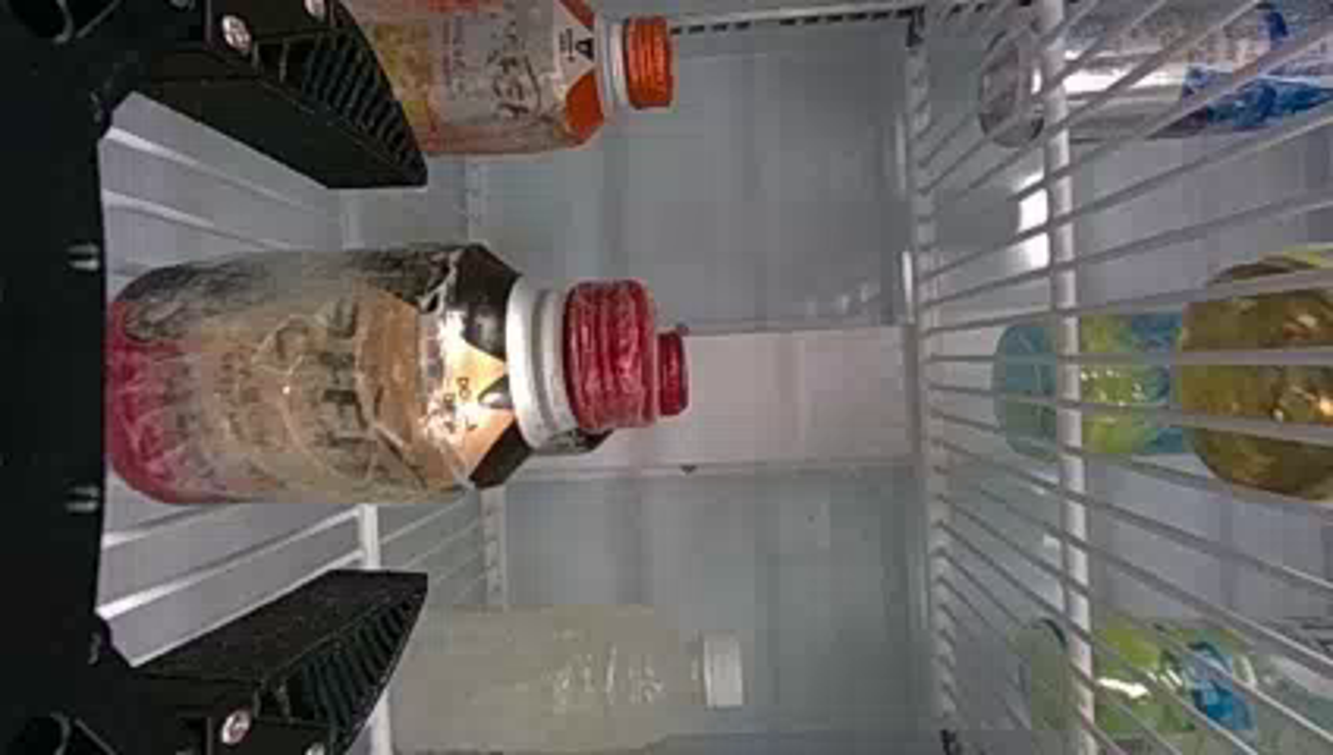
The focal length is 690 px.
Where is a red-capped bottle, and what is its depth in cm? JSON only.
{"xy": [315, 379], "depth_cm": 14.4}
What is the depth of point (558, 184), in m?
0.46
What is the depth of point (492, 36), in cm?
27.9
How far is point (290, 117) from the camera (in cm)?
13.4
